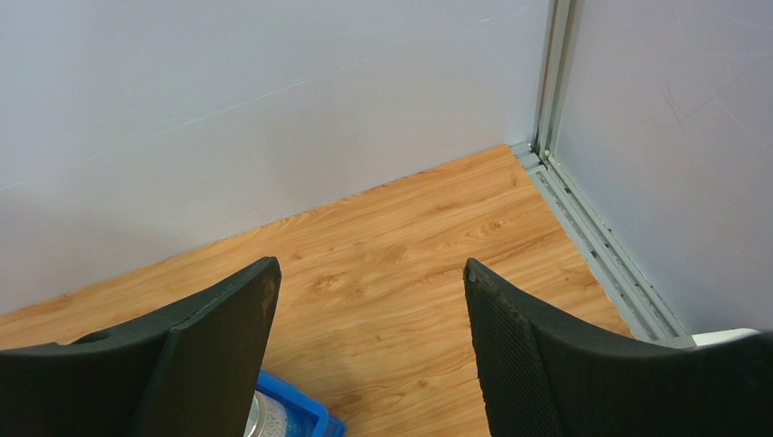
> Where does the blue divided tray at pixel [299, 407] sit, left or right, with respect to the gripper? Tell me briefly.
Left, no doubt.
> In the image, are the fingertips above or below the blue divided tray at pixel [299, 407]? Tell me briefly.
The fingertips appear above the blue divided tray at pixel [299, 407] in the image.
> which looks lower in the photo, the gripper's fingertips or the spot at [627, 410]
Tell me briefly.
The spot at [627, 410] is lower in the photo.
